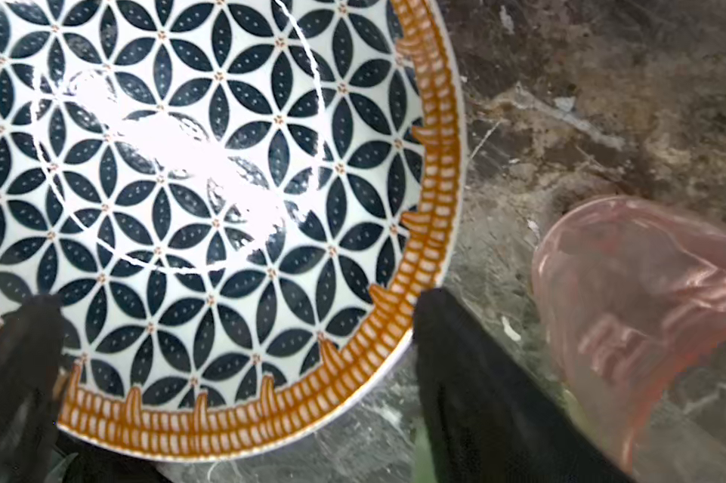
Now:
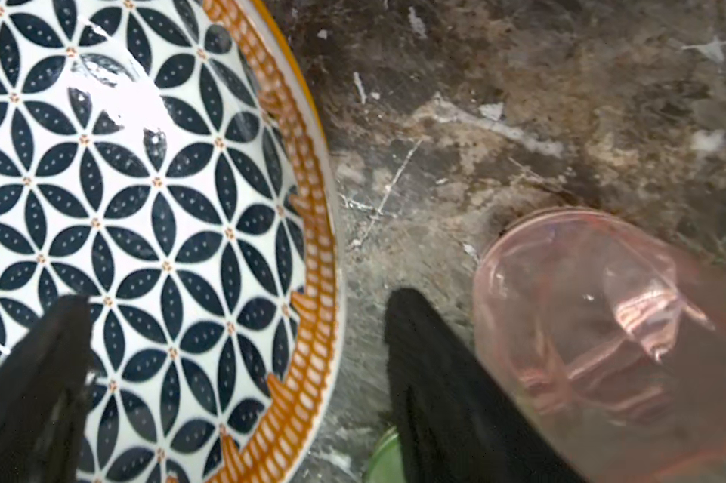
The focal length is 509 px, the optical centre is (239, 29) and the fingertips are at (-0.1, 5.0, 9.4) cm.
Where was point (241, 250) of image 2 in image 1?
[350, 183]
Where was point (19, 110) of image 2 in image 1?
[164, 46]
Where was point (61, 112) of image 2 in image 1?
[202, 51]
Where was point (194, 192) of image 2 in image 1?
[311, 131]
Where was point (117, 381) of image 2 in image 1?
[215, 296]
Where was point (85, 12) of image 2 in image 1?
out of view
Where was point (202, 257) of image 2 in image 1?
[310, 190]
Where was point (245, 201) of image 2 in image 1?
[361, 139]
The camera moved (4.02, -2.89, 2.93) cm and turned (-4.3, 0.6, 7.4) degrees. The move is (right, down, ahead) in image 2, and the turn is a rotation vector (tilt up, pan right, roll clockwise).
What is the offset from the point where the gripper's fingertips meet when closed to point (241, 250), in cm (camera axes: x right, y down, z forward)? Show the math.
Same point in image 1: (350, 183)
Lens distortion: small
Corrected for the turn = (350, 183) rotated by (4.3, -0.6, -7.4) degrees = (359, 127)
Disparity in y = 127 - 250 = -123 px
Pixels from centre = 127 - 29 = 98 px
Depth = (focal length · move down - pixels from centre · move ahead) / disparity = (509 · (-2.89) - 98 · 2.93) / (-123) = (-1471.01 - 287.14) / (-123) = -1758.15 / (-123) = 14.3 cm
Right of the camera ≈ 0.0 cm
Down from the camera ≈ 5.8 cm
From the fingertips = (right, down, depth) - fingertips = (0.0, 5.8, 14.3) - (-0.1, 5.0, 9.4) = (0.1, 0.8, 4.9) cm
Would the fingertips close on that exact spot? no
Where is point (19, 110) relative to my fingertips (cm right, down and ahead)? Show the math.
Same point in image 1: (164, 46)
Lens distortion: small
Corrected for the turn = (164, 46) rotated by (4.3, -0.6, -7.4) degrees = (159, 18)
Disparity in x = 159 - 19 = 140 px
Pixels from centre = 159 - 239 = -80 px
Depth = (focal length · move right - pixels from centre · move ahead) / disparity = (509 · 4.02 - (-80) · 2.93) / 140 = (2046.18 - (-234.4)) / 140 = 2280.58 / 140 = 16.3 cm
Right of the camera ≈ -7.1 cm
Down from the camera ≈ 2.4 cm
From the fingertips = (right, down, depth) - fingertips = (-7.1, 2.4, 16.3) - (-0.1, 5.0, 9.4) = (-7.0, -2.6, 6.9) cm
Would the fingertips close on that exact spot? no
